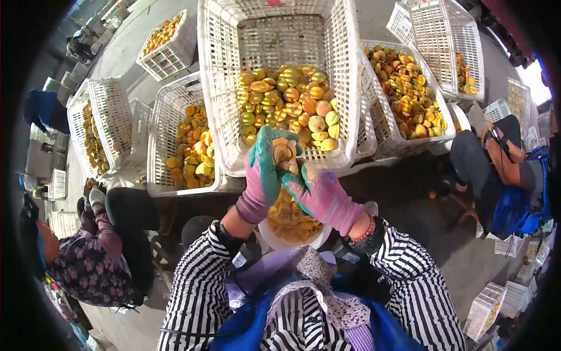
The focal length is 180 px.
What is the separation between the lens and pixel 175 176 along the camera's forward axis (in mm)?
723

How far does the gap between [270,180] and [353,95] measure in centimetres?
28.6

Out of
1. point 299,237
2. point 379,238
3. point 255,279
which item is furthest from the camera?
point 299,237

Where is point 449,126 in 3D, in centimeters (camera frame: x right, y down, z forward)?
(71.1, -22.4, 53.2)

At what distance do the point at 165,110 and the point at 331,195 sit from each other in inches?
34.38

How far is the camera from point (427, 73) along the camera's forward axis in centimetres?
56.7

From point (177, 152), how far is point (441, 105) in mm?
1275

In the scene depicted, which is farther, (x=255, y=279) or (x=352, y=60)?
(x=255, y=279)

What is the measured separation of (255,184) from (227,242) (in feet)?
0.360

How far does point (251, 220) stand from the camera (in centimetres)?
27.5

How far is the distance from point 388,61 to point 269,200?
2.728 ft

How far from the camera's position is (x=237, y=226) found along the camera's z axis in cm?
27.6

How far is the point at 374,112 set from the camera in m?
0.665

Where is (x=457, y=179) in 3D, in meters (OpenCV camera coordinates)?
(0.934, 0.014, 0.661)

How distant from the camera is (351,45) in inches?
12.09

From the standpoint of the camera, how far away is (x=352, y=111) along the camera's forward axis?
1.284ft

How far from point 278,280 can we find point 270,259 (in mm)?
58

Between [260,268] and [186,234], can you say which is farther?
[260,268]

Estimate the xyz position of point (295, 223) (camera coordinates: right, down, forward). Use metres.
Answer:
(0.028, 0.179, 0.685)

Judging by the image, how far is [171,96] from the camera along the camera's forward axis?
0.704 meters

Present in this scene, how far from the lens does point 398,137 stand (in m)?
0.527

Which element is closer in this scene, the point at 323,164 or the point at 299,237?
the point at 323,164

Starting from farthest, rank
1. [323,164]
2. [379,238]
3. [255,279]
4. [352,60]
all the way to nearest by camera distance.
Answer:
[323,164]
[255,279]
[352,60]
[379,238]
